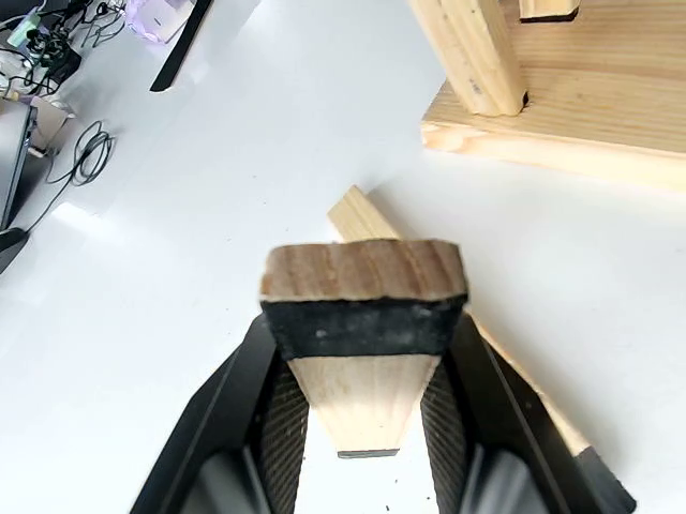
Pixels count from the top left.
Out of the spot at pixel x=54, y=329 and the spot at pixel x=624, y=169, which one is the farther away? The spot at pixel x=54, y=329
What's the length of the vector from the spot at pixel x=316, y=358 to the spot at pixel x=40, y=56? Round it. Around 141cm
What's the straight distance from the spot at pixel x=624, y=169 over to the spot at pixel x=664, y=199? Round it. Around 3cm
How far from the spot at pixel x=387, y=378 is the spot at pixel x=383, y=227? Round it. Around 17cm
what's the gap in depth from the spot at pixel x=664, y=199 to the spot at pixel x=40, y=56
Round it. Around 74cm
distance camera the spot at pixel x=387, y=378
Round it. Around 7cm
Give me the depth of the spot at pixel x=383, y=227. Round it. Around 22cm
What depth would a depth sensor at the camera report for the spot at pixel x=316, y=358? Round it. Around 6cm
